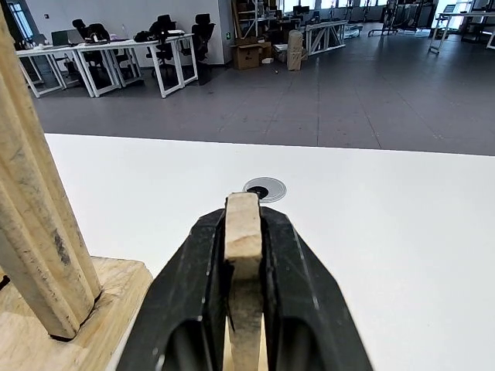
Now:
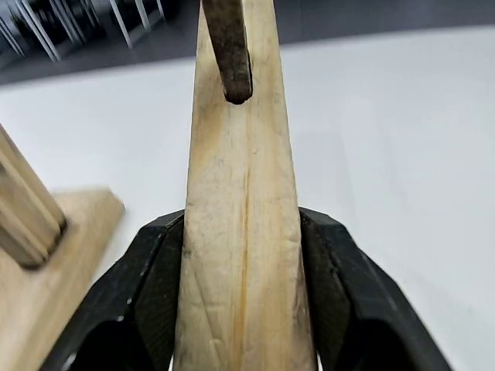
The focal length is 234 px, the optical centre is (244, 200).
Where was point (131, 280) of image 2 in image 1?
on the gripper
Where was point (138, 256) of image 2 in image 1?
on the gripper
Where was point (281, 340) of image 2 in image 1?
out of view
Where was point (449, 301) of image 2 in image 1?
out of view
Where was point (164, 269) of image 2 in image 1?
on the gripper
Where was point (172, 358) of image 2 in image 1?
on the gripper
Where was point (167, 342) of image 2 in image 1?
on the gripper
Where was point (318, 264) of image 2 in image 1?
on the gripper
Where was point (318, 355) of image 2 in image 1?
on the gripper
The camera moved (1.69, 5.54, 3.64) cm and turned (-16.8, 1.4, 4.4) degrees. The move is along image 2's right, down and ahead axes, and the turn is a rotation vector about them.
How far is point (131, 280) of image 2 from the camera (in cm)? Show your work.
Match in image 1: it moves with the camera, so can't triangulate
Depth by eye ≈ 5.7 cm
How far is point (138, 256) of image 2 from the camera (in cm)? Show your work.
Match in image 1: it moves with the camera, so can't triangulate
Depth by eye ≈ 6.2 cm
